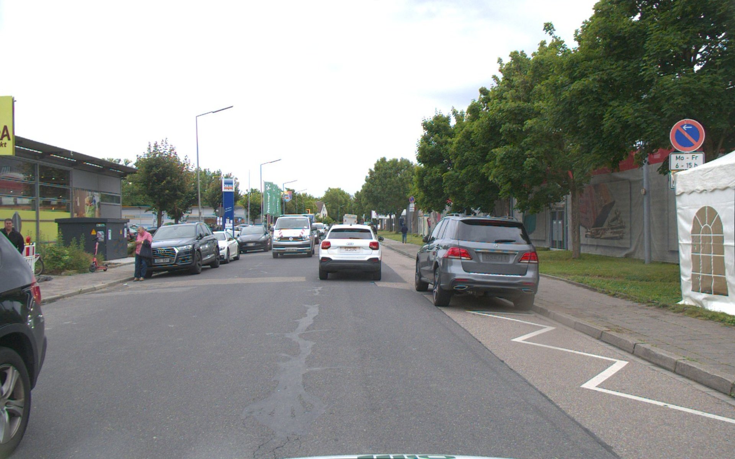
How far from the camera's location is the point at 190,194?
47.0 metres

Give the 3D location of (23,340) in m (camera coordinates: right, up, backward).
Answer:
(-2.55, -0.79, -4.50)

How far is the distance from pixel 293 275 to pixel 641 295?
399 inches

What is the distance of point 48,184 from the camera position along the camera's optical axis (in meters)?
29.9

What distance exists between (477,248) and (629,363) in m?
4.33

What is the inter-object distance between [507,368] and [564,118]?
11629mm

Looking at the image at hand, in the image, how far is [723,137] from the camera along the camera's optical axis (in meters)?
15.1

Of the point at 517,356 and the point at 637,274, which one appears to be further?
the point at 637,274

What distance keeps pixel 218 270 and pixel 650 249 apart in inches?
601

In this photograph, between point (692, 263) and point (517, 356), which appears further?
point (692, 263)

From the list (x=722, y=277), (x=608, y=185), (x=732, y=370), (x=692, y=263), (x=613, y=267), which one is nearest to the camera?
(x=732, y=370)

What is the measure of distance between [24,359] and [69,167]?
102 feet

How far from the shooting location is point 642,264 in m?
20.6

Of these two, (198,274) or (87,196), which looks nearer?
(198,274)

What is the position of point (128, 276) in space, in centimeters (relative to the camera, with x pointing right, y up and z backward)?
(-813, -162, -2054)

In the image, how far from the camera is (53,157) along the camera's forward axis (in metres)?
30.3

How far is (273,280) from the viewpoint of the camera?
1748 cm

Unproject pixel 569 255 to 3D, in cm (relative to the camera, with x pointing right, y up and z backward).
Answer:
(823, -119, -2595)

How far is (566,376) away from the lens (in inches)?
258

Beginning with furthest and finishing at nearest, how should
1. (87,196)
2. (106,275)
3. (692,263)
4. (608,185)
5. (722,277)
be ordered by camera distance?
(87,196), (608,185), (106,275), (692,263), (722,277)

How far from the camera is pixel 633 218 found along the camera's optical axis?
2378 cm

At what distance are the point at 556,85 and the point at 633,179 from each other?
8.74 meters

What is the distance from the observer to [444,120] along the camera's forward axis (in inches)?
1701
